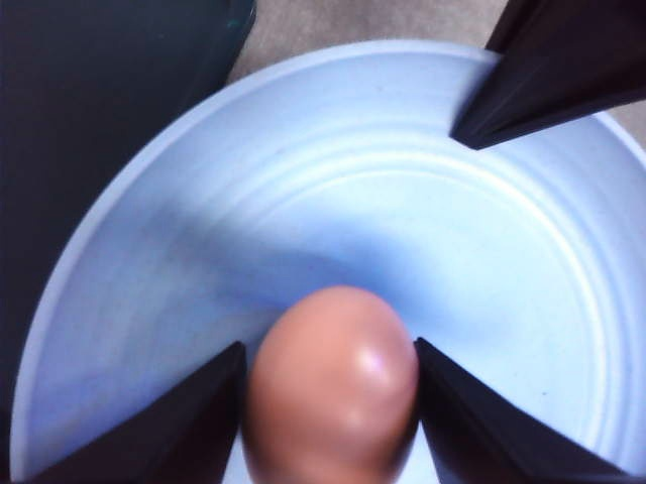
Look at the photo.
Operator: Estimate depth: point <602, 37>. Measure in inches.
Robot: 3.2 inches
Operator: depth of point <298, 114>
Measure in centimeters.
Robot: 12.2 centimeters
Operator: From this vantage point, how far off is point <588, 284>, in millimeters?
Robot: 152 millimeters
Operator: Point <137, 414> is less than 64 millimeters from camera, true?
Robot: no
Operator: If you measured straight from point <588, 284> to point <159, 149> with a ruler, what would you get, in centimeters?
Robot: 13.7 centimeters
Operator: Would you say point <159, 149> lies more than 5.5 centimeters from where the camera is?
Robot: yes
